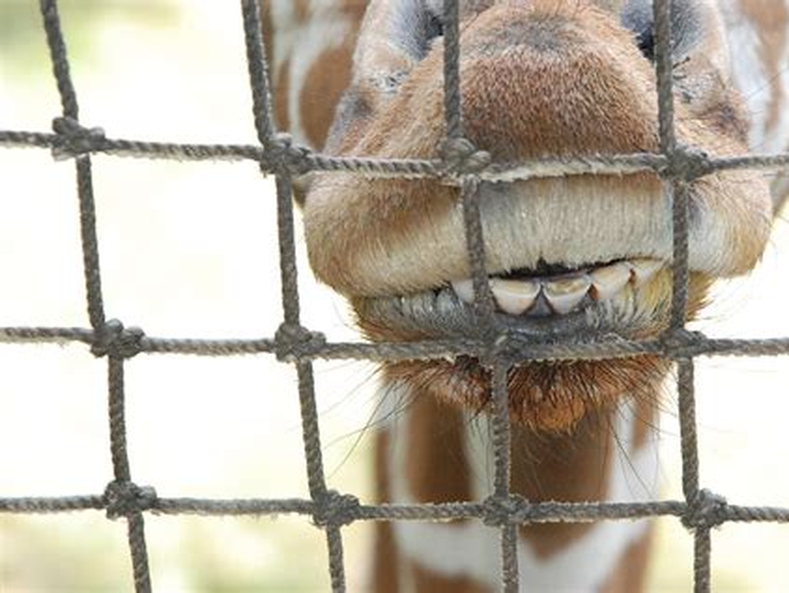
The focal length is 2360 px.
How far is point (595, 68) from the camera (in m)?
1.250
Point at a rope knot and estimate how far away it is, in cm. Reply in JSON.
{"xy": [75, 139], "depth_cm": 130.3}
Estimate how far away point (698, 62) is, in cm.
136.3
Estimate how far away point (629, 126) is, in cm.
125.2
